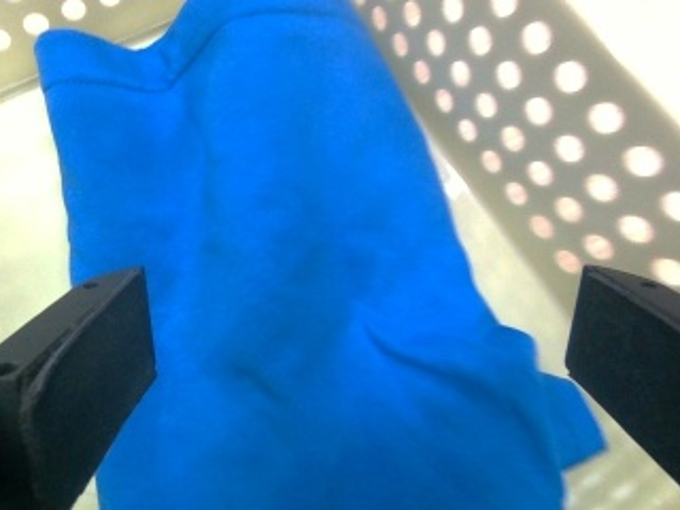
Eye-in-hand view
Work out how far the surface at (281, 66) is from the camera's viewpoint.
~16.0 centimeters
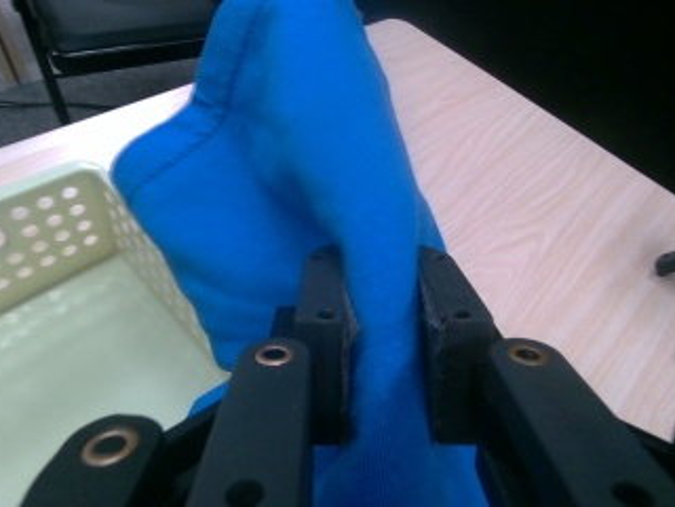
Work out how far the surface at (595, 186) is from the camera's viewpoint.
~50.0 centimeters
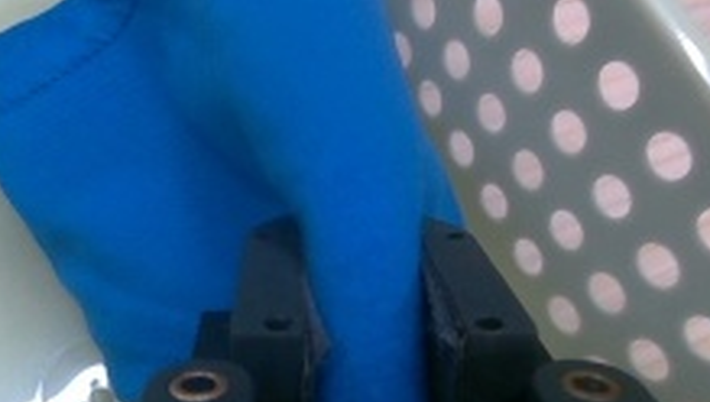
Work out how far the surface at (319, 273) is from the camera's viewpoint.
~9.0 centimeters
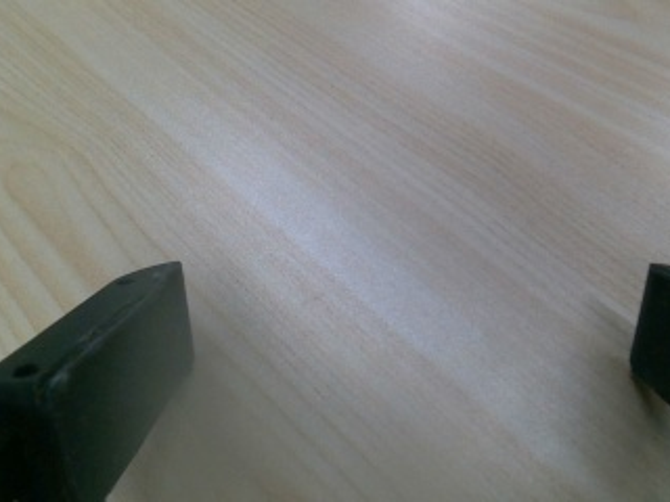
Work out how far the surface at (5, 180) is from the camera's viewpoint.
~12.5 centimeters
